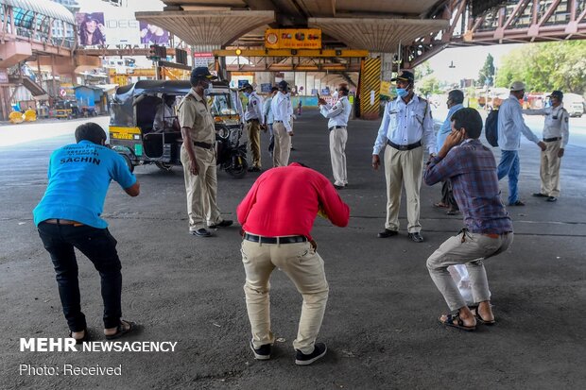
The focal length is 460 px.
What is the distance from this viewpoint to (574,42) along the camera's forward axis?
162 feet

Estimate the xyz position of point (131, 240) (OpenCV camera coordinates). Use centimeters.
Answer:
(-208, 58, 589)

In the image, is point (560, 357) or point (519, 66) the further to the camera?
point (519, 66)

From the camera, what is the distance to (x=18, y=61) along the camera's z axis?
34531mm

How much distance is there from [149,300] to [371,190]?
18.7ft

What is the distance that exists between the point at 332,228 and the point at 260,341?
11.2ft

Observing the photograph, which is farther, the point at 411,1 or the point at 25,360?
the point at 411,1

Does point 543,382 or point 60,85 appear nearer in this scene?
point 543,382

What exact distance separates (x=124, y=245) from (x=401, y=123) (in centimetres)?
378

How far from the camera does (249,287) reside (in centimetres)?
309

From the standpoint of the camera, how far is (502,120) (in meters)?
7.56

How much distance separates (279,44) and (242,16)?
303 centimetres

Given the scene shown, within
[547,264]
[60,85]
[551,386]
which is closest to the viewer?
[551,386]

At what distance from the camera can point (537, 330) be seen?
3.62 m

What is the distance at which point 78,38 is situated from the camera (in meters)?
44.3

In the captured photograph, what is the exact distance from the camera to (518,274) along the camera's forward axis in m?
4.77

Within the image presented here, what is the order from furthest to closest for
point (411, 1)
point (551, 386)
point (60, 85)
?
point (60, 85) > point (411, 1) > point (551, 386)

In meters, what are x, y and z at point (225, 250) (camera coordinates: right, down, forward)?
(-0.81, 0.67, 5.49)

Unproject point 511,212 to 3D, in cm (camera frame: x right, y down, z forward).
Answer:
(349, 29, 728)

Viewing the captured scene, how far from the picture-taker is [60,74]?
152 ft

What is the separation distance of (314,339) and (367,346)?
0.50 metres

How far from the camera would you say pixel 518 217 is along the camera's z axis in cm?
699

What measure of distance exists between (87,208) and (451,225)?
5.07 meters
